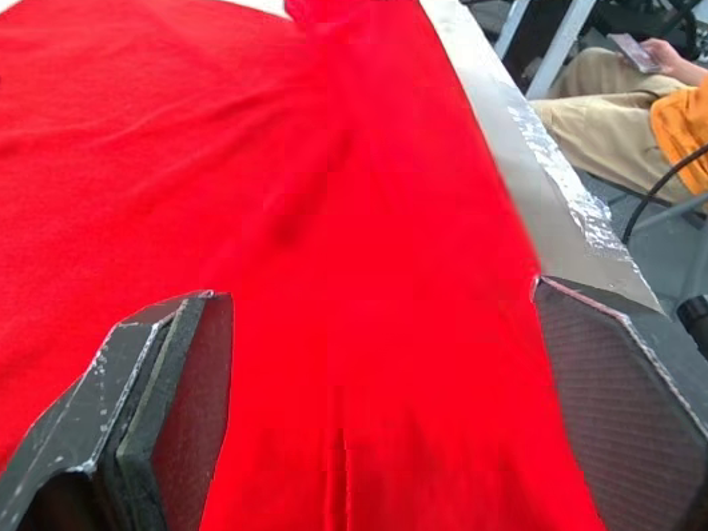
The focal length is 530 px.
Is the spot at pixel 330,452 farther from the camera than the spot at pixel 350,70, or is it the other way around?
The spot at pixel 350,70 is the more distant one.
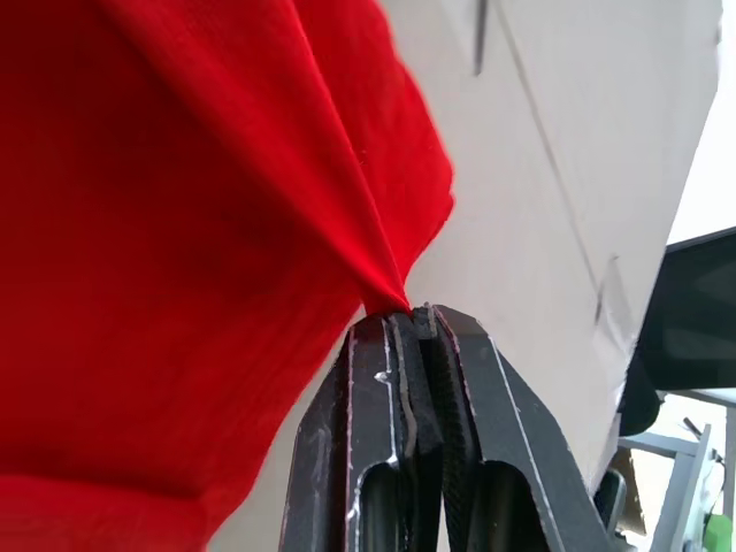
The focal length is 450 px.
Is the spot at pixel 455,507 farther from the camera than the spot at pixel 85,198, or is it the other way around?
The spot at pixel 85,198 is the more distant one.
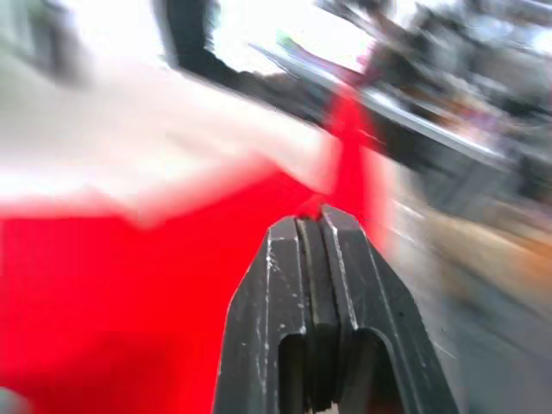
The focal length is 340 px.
Is the spot at pixel 155,338 farther from the camera than the spot at pixel 52,359, or is it the other way around?
The spot at pixel 155,338 is the more distant one.
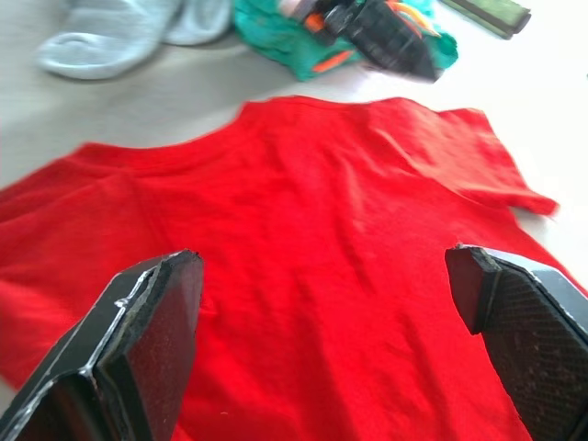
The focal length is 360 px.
Is the spot at pixel 514,213 farther from the camera than the spot at pixel 91,169, or is it the other way around?
The spot at pixel 514,213 is the more distant one.
